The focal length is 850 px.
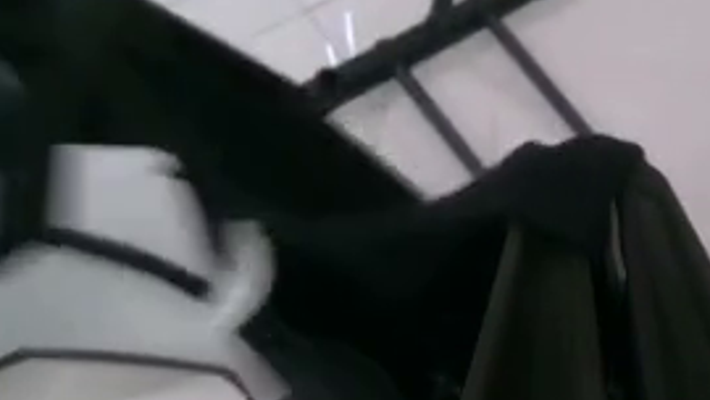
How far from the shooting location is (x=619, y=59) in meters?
1.056

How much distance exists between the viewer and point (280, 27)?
41.03 inches

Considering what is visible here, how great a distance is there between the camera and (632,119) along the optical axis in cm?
102.8

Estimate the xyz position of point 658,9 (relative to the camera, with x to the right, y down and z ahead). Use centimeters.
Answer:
(40.5, -25.8, 108.9)

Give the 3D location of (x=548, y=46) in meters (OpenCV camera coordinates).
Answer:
(0.245, -0.198, 1.059)

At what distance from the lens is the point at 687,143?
101.6cm

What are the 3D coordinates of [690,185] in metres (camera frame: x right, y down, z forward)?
(0.412, -0.019, 0.998)

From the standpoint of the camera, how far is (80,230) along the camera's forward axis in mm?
918

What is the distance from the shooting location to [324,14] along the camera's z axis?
41.39 inches

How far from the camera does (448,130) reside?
3.282 feet

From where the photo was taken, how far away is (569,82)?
1041 mm

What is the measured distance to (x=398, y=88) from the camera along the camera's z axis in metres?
1.017

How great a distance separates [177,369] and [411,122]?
0.436m
